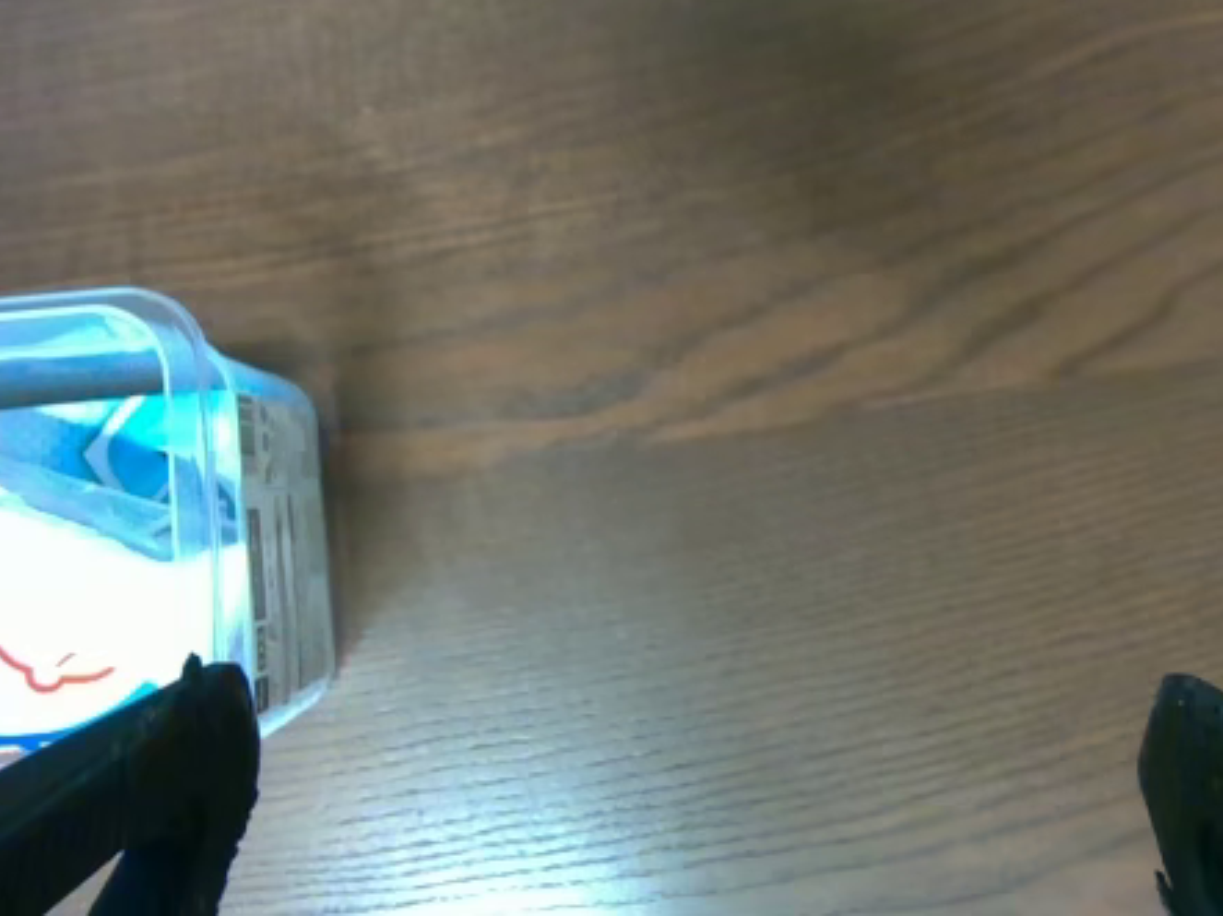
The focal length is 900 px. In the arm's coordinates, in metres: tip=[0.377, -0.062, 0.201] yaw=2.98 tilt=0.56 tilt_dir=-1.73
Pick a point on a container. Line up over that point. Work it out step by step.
Container: at (70, 380)
Spot straight below the gripper: (703, 598)
Offset right in the picture ≈ -0.191 m
Offset up in the picture ≈ 0.066 m
Picture right, in the arm's axes = (cos(yaw), sin(yaw)) = (cos(2.98), sin(2.98)) = (-0.987, 0.161)
Picture up, in the arm's axes = (-sin(yaw), cos(yaw)) = (-0.161, -0.987)
Move = offset right * picture right + offset up * picture up = -0.191 * (-0.987, 0.161) + 0.066 * (-0.161, -0.987) = (0.178, -0.096) m
New position = tip + move = (0.377, -0.062) + (0.178, -0.096) = (0.555, -0.158) m
Distance to move = sqrt(0.178^2 + (-0.096)^2) = 0.202 m
Lined up already (within 0.02 m)? 0.202 >= 0.02, so no
